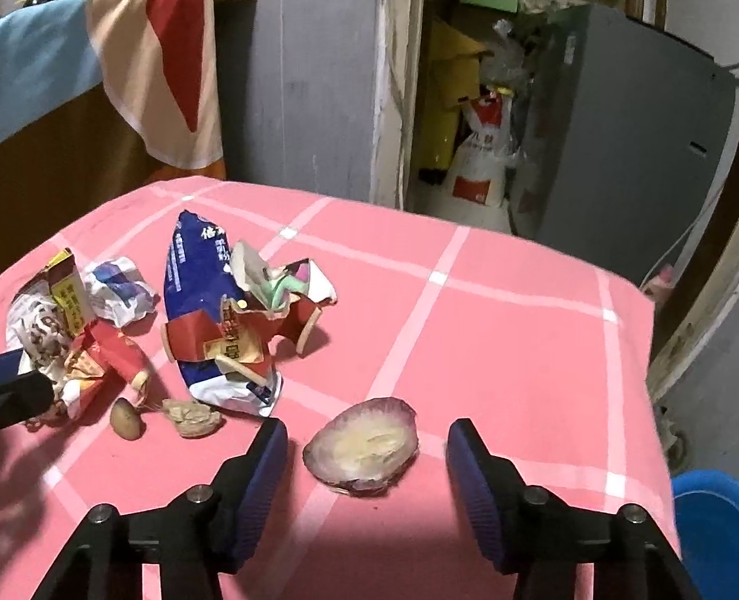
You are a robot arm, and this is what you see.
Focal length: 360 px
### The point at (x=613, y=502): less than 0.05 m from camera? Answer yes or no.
No

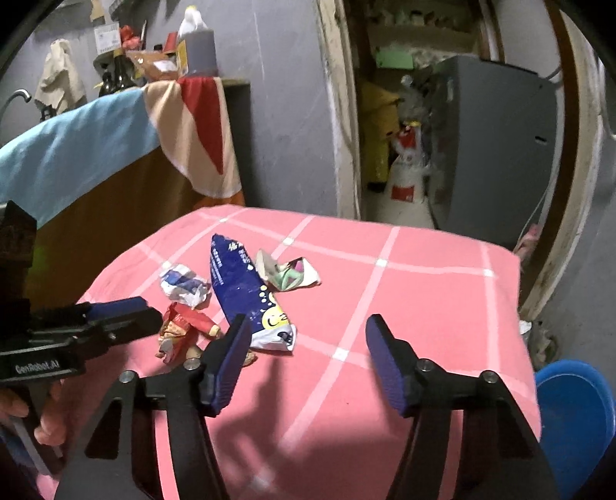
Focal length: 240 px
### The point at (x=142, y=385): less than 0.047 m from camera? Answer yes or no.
No

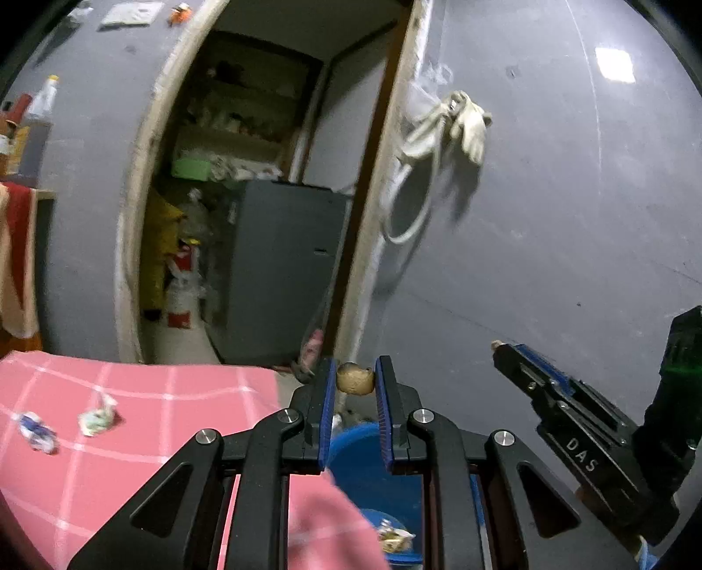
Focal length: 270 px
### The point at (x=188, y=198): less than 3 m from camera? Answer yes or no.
Yes

